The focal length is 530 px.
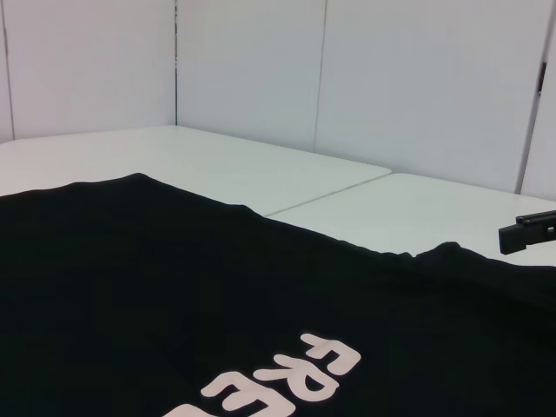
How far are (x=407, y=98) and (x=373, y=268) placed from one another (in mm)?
506

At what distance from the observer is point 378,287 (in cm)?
47.4

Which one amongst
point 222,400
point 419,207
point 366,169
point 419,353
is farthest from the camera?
point 366,169

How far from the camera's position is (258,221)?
0.630m

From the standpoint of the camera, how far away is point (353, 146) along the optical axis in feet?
3.326

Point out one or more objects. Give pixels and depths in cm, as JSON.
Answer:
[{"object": "shirt", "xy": [175, 287], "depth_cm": 45.3}]

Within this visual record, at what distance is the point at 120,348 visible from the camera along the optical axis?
361 mm

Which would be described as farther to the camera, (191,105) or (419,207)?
(191,105)

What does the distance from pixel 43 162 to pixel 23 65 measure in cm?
23.7

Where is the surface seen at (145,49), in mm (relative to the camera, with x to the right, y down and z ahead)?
(-275, -355, 1159)

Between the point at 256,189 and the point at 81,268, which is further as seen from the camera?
the point at 256,189

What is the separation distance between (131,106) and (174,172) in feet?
1.310

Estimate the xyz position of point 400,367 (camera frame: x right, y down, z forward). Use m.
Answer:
(0.087, 0.104, 0.358)

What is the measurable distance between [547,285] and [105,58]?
0.924 meters

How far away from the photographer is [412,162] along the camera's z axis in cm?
94.8

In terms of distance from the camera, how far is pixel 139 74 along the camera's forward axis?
1.162 metres

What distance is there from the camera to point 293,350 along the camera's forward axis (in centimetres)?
37.0

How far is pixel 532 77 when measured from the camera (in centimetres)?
80.5
